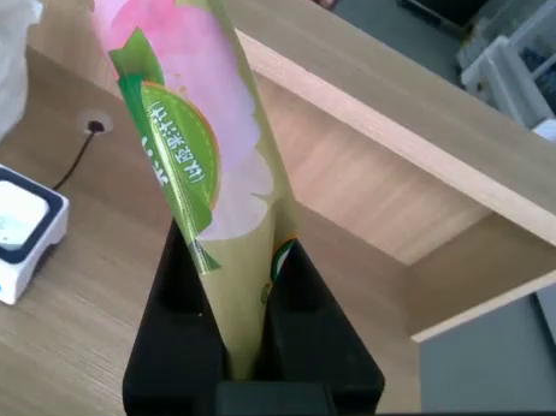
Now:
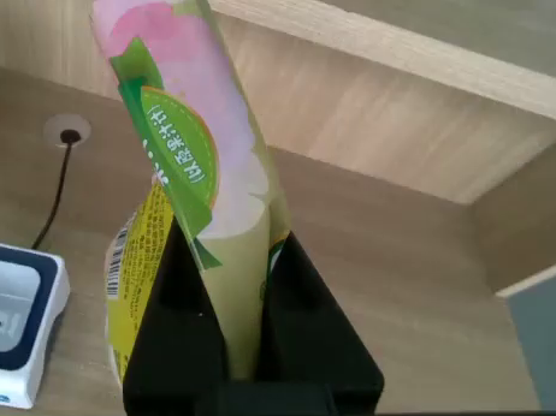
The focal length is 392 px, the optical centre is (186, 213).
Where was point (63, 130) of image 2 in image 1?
[91, 120]
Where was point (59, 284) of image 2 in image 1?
[61, 217]
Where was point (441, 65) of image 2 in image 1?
[364, 122]
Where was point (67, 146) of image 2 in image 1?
[92, 132]
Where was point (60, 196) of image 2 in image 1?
[76, 166]
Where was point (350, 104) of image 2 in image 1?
[321, 154]
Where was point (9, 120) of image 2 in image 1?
[51, 102]
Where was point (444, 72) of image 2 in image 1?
[367, 128]
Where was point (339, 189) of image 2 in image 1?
[302, 223]
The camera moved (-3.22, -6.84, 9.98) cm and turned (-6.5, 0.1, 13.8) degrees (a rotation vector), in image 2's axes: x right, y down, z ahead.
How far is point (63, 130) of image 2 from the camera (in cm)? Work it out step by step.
In image 1: (91, 120)
Lens distortion: small
With the camera's turn undone = (91, 120) rotated by (6.5, -0.1, -13.8) degrees = (62, 99)
Parallax in y = 99 - 130 = -31 px
Pixels from centre = 99 - 213 = -114 px
Depth = (focal length × move down - pixels from centre × move ahead) / parallax = (392 × (-6.84) - (-114) × 9.98) / (-31) = (-2681.28 - (-1137.72)) / (-31) = -1543.56 / (-31) = 49.8 cm
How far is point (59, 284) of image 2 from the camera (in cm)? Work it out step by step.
In image 1: (61, 217)
Lens distortion: small
With the camera's turn undone = (61, 217) rotated by (6.5, -0.1, -13.8) degrees = (59, 203)
Parallax in y = 203 - 284 = -81 px
Pixels from centre = 203 - 213 = -10 px
Depth = (focal length × move down - pixels from centre × move ahead) / parallax = (392 × (-6.84) - (-10) × 9.98) / (-81) = (-2681.28 - (-99.8)) / (-81) = -2581.48 / (-81) = 31.9 cm
